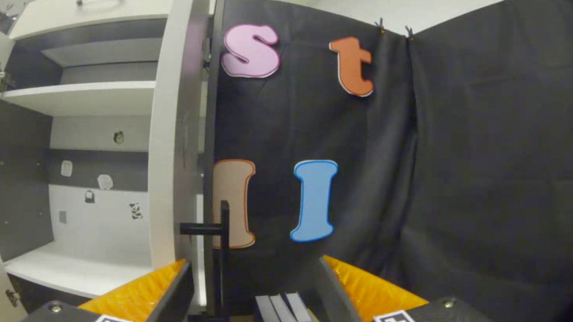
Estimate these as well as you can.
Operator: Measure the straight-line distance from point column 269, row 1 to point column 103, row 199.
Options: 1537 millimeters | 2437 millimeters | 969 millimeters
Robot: 969 millimeters
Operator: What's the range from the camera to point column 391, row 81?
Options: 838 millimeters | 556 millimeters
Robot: 838 millimeters
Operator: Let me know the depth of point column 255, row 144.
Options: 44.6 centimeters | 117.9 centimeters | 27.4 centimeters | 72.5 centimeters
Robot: 72.5 centimeters
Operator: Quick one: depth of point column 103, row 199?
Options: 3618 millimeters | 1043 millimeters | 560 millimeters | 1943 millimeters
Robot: 560 millimeters
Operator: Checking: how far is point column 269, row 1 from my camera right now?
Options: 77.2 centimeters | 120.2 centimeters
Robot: 77.2 centimeters
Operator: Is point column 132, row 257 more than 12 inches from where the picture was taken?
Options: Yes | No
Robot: Yes
